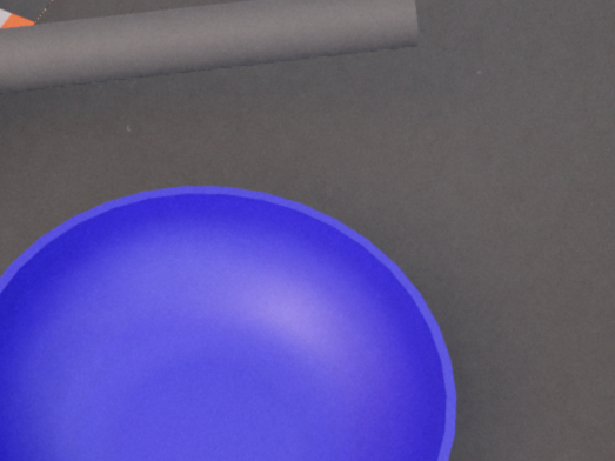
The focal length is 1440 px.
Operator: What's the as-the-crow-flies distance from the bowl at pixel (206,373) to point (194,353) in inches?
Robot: ~0.3 inches
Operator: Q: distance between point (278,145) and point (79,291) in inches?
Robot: ~4.3 inches
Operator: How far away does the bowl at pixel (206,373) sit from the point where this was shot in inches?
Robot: ~18.8 inches
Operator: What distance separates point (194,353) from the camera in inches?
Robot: ~18.9 inches
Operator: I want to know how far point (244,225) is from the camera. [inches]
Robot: ~19.0 inches
